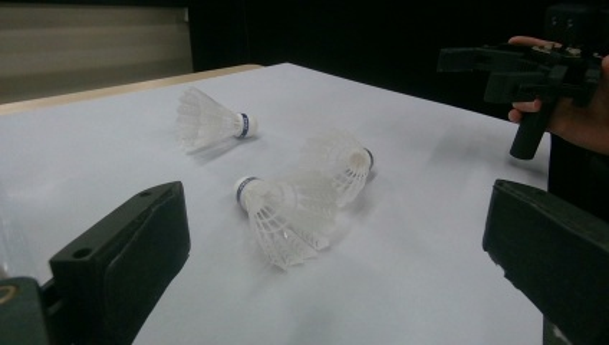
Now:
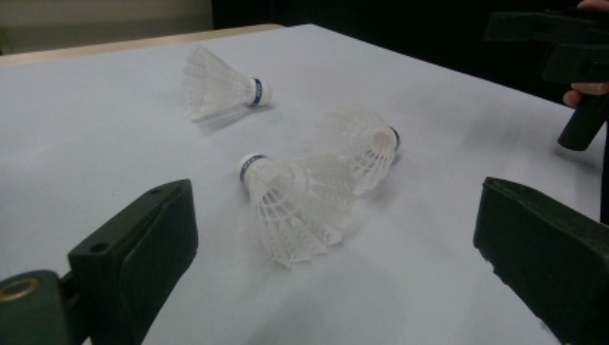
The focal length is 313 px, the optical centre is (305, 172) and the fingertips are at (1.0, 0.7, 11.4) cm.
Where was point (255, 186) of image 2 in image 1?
[252, 200]
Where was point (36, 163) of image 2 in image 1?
[48, 197]
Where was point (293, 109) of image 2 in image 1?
[278, 139]
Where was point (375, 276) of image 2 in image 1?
[361, 273]
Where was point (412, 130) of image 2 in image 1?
[384, 150]
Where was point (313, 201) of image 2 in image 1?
[302, 214]
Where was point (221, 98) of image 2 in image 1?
[213, 132]
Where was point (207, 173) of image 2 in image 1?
[205, 197]
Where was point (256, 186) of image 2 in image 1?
[252, 200]
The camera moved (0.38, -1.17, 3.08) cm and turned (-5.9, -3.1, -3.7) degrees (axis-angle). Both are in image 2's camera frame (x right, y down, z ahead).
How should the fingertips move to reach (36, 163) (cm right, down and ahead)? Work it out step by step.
Same point in image 1: (48, 197)
Lens distortion: small
With the camera's turn undone = (48, 197) rotated by (5.9, 3.1, 3.7) degrees = (75, 149)
Shift in x = 75 − 36 = 39 px
Pixels from centre = 75 − 305 = -230 px
Depth = (focal length × move right − pixels from centre × move ahead) ÷ shift = (313 × 0.38 − (-230) × 3.08) ÷ 39 = (118.94 − (-708.4)) ÷ 39 = 827.34 ÷ 39 = 21.2 cm
Right of the camera ≈ -18.4 cm
Down from the camera ≈ -0.7 cm
Offset = (right, down, depth) − fingertips = (-18.4, -0.7, 21.2) − (1.0, 0.7, 11.4) = (-19.4, -1.4, 9.8) cm
Would the fingertips close on that exact spot? no
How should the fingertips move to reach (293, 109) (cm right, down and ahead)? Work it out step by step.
Same point in image 1: (278, 139)
Lens distortion: small
With the camera's turn undone = (278, 139) rotated by (5.9, 3.1, 3.7) degrees = (298, 105)
Shift in x = 298 − 293 = 5 px, too small to triangulate
Estimated depth ≈ 32.0 cm
Right of the camera = (x − centre x) × depth ÷ focal length = (293 − 305) × 32.0 ÷ 313 = -1.2 cm
Down from the camera = (y − centre y) × depth ÷ focal length = (109 − 172) × 32.0 ÷ 313 = -6.4 cm
Offset = (right, down, depth) − fingertips = (-1.2, -6.4, 32.0) − (1.0, 0.7, 11.4) = (-2.2, -7.1, 20.6) cm
Would the fingertips close on that exact spot? no
